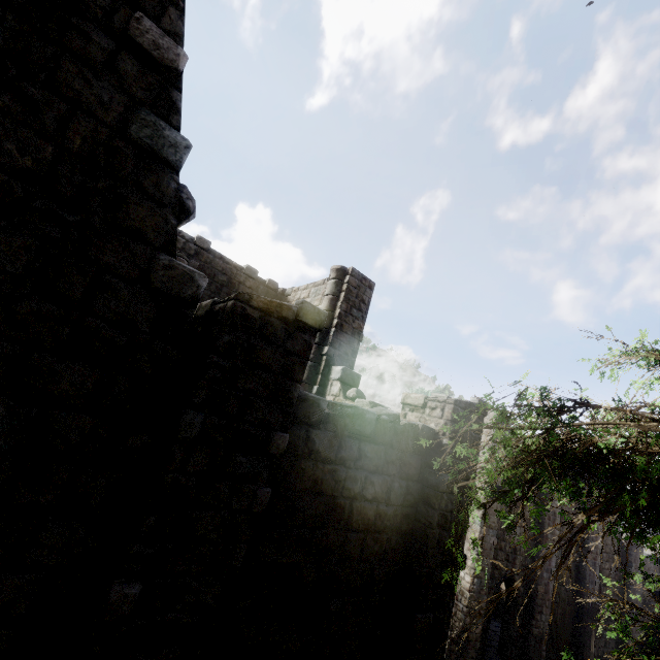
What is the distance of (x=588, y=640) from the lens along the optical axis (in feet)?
54.6

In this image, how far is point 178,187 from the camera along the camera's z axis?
13.2 feet

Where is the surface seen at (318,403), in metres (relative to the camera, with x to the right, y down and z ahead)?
(-0.18, 1.14, 5.08)

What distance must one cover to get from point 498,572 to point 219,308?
70.2 ft

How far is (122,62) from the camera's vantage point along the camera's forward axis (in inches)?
142

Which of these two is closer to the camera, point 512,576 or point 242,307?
point 242,307

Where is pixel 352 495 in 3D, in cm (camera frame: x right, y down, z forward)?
(37, 274, 547)

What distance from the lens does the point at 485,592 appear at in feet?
54.2

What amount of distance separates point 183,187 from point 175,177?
137 mm

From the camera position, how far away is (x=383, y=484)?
5922 millimetres

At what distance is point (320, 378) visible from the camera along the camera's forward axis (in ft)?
34.6

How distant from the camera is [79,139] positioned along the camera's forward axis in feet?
11.0

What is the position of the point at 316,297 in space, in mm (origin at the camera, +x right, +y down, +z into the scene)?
(-554, -1294, 13141)

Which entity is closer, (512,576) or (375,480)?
(375,480)

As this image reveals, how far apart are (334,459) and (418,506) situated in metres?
2.48

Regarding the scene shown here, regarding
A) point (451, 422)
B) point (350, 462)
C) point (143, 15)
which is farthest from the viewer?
point (451, 422)

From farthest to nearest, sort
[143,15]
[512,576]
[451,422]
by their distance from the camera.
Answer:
[512,576], [451,422], [143,15]

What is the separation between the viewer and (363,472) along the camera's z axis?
5.64m

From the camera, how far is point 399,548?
20.1ft

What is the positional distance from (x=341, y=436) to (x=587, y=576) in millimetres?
24675

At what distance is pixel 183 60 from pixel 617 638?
113 ft

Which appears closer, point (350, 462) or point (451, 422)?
point (350, 462)

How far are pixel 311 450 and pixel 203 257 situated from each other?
10.8 m
